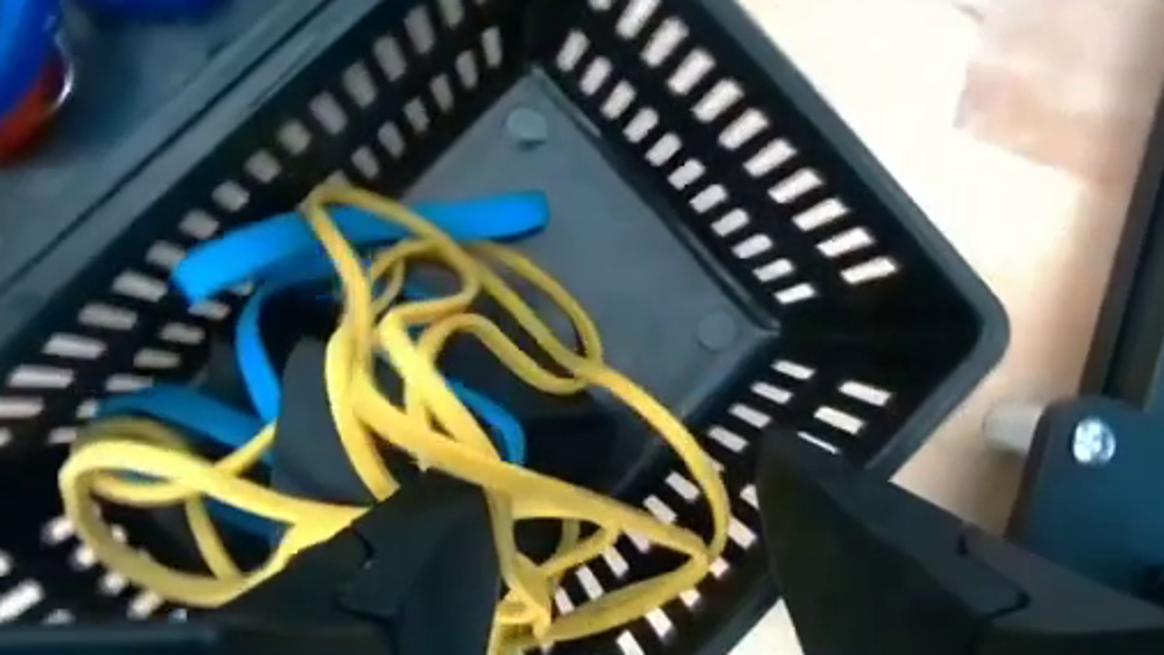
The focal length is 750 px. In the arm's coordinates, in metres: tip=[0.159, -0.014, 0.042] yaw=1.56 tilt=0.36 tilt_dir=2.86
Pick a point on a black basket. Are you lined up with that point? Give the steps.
Black basket: at (535, 56)
Where the gripper would land: (595, 420)
Gap right in the picture ~ -0.013 m
Gap up in the picture ~ 0.078 m
Picture right, in the arm's axes = (cos(yaw), sin(yaw)) = (cos(1.56), sin(1.56)) = (0.011, 1.000)
Picture up, in the arm's axes = (-sin(yaw), cos(yaw)) = (-1.000, 0.011)
Move = gap right * picture right + gap up * picture up = -0.013 * (0.011, 1.000) + 0.078 * (-1.000, 0.011) = (-0.078, -0.012) m
Goal = tip + move = (0.159, -0.014) + (-0.078, -0.012) = (0.081, -0.026) m
Distance to move = sqrt((-0.078)**2 + (-0.012)**2) = 0.079 m
Lined up (within 0.02 m)? 0.079 >= 0.02, so no
